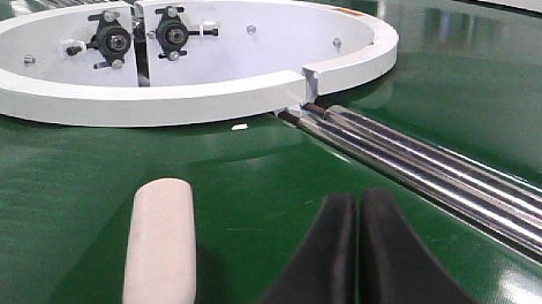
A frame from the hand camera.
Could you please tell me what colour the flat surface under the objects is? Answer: The flat surface is dark green.
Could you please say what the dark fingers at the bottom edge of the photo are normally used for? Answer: Gripping and picking up objects
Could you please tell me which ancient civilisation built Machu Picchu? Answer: Machu Picchu was built by the Inca civilisation.
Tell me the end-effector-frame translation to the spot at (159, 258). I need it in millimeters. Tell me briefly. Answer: 108 mm left, 135 mm down and 168 mm forward.
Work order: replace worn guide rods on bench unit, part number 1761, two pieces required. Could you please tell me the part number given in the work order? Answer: Part number 1761
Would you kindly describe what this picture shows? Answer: A green surface holds a pale, round-ended object, shiny parallel metal rods and a large white curved frame with dark metal fittings, with dark gripper fingers at the bottom edge.
